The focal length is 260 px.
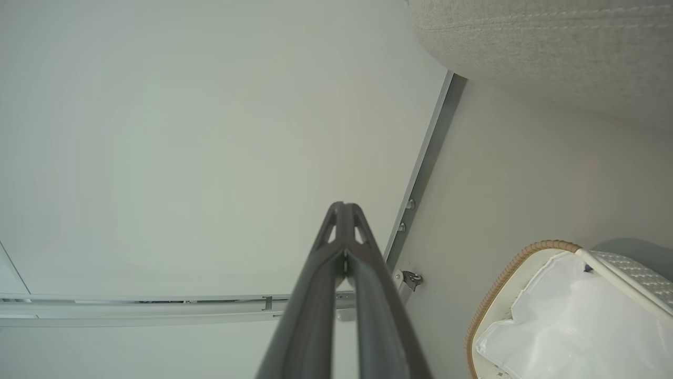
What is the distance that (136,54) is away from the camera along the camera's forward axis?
49.8cm

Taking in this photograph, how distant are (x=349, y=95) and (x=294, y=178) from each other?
0.862 ft

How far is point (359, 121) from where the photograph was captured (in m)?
0.663

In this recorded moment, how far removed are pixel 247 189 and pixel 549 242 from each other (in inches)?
25.21

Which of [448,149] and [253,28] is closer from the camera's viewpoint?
[253,28]

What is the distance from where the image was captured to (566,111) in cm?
46.1

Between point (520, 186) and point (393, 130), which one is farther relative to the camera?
point (393, 130)

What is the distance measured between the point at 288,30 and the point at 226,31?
4.85 inches

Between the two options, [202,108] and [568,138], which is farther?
[202,108]

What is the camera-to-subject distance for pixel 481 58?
0.264 meters

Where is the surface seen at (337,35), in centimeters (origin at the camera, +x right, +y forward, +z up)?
(0.3, 55.2, 32.7)

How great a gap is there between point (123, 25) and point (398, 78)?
1.892 feet

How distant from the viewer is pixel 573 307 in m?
0.345

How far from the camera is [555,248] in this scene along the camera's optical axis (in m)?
0.312

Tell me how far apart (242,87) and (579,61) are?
0.563 meters

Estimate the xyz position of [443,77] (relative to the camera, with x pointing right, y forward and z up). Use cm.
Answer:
(26.9, 64.3, 27.6)

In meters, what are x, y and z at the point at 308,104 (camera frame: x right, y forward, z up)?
(-0.065, 0.618, 0.199)

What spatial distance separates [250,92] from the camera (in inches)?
22.75

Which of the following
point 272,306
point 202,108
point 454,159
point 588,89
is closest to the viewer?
point 588,89

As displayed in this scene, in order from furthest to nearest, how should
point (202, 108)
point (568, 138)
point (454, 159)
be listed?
point (454, 159) > point (202, 108) > point (568, 138)

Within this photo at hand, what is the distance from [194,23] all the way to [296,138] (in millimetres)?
309

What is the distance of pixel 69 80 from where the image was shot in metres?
0.497

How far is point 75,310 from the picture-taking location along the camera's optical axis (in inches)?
29.93
